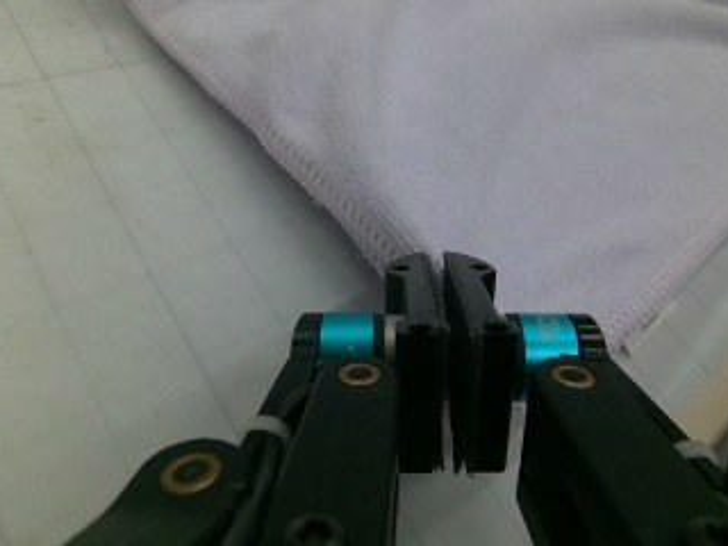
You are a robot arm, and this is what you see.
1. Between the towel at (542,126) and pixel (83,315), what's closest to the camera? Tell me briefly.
Pretty sure it's pixel (83,315).
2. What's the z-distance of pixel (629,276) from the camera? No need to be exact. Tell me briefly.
15 centimeters from the camera.
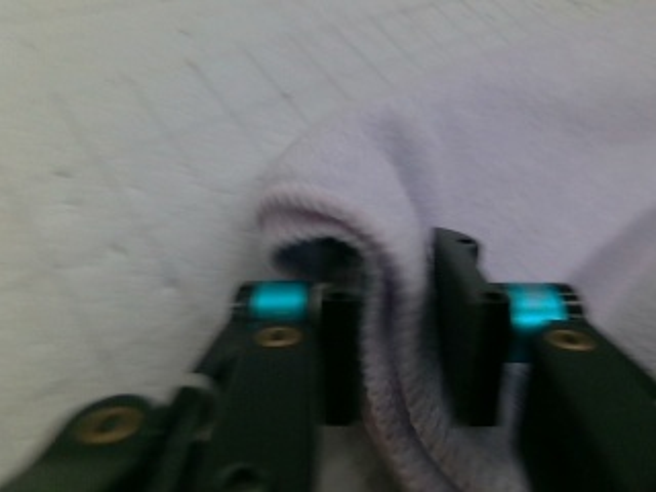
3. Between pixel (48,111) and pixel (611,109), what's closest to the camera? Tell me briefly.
Pretty sure it's pixel (48,111).
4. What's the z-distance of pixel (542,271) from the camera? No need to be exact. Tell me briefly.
12 centimeters from the camera.
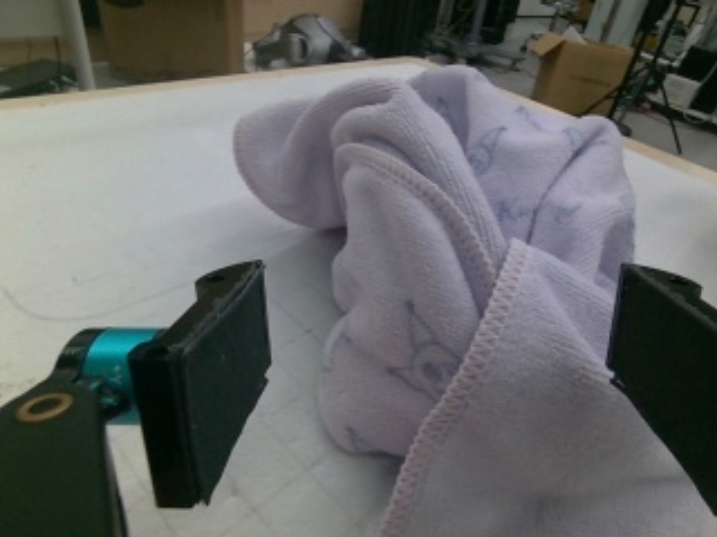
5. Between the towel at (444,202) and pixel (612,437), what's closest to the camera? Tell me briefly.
Pretty sure it's pixel (612,437).
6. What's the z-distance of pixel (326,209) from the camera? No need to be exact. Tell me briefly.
23 centimeters from the camera.
